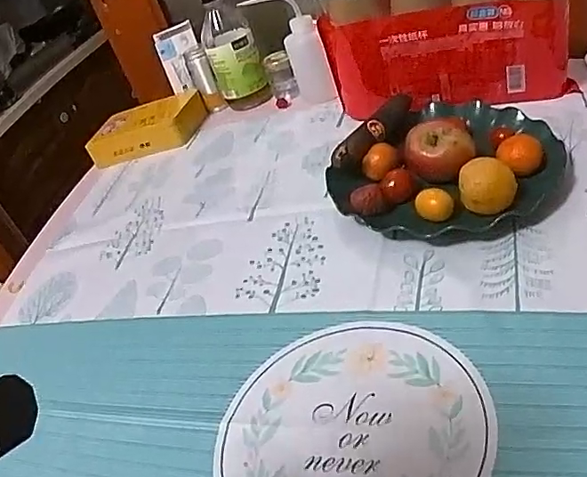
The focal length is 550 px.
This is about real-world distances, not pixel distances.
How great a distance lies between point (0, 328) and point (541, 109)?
2.362 feet

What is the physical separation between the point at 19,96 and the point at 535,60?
1579 mm

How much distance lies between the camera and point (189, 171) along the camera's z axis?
736 mm

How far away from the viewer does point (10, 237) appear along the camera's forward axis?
55.97 inches

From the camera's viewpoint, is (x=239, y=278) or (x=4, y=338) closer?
(x=239, y=278)

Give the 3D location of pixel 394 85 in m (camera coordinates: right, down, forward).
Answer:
(0.113, -0.188, 0.635)

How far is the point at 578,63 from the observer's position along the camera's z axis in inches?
26.99

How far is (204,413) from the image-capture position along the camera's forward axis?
411 millimetres

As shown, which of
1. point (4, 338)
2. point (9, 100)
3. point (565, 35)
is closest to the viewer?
point (565, 35)

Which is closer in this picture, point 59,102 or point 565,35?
point 565,35

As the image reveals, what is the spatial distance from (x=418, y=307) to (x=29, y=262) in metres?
0.568

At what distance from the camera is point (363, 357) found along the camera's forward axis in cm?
40.2

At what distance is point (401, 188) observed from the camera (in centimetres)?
51.0

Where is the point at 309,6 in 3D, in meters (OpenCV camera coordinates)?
(0.011, -0.333, 0.728)

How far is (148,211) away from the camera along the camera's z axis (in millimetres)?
691

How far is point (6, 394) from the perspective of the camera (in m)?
0.128

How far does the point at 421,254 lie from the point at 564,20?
1.157ft

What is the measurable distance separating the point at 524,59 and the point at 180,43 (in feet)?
1.767

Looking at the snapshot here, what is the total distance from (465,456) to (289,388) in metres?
0.146

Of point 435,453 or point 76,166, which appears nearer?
point 435,453

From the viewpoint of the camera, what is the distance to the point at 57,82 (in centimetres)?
172.0

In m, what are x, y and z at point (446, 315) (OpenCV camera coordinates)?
(0.119, 0.058, 0.407)

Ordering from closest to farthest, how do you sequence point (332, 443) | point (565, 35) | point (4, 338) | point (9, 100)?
point (332, 443) → point (565, 35) → point (4, 338) → point (9, 100)
